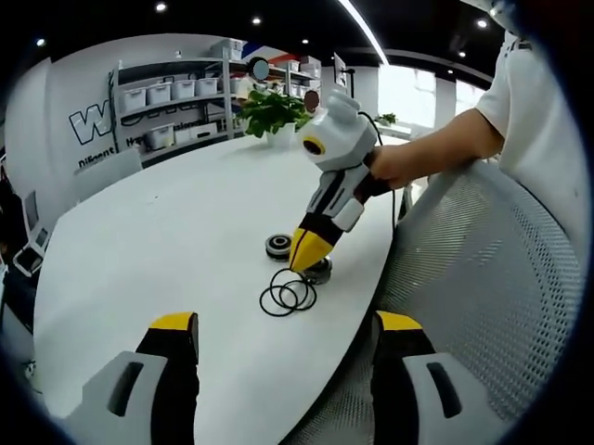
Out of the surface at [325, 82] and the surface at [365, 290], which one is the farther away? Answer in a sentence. The surface at [325, 82] is more distant.
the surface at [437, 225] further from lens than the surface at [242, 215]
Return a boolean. false
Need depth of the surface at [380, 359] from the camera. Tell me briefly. Maybe 6.4 centimeters.
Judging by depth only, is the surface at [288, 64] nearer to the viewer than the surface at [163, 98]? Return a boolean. false
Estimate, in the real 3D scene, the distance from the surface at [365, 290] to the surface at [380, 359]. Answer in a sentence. It comes to 17.0 centimeters.
